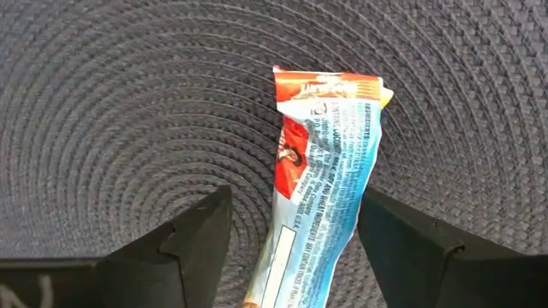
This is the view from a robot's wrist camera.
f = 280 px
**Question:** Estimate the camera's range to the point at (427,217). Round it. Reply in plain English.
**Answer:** I'd estimate 8 cm.

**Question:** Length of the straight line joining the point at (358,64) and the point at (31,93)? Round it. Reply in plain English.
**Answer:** Roughly 14 cm.

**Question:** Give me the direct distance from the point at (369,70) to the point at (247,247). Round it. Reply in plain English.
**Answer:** I'd say 9 cm.

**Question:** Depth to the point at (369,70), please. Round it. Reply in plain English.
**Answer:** 10 cm.

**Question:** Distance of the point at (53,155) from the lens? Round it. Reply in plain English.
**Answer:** 13 cm, roughly.

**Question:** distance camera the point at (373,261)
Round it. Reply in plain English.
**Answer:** The depth is 9 cm.

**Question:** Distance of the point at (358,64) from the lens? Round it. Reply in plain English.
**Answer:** Roughly 10 cm.

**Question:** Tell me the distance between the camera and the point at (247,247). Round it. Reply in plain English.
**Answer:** The camera is 13 cm from the point at (247,247).

